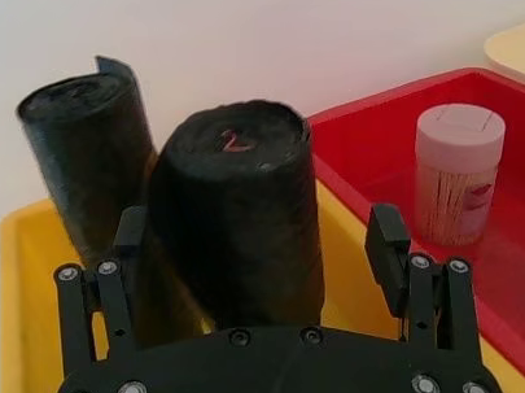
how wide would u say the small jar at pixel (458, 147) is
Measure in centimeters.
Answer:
4.6cm
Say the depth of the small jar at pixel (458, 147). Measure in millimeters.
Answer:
294mm
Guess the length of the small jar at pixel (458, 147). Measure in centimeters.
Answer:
9.1cm
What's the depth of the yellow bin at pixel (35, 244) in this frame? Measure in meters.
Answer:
0.297m
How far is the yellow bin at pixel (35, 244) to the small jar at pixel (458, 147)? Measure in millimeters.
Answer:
251mm
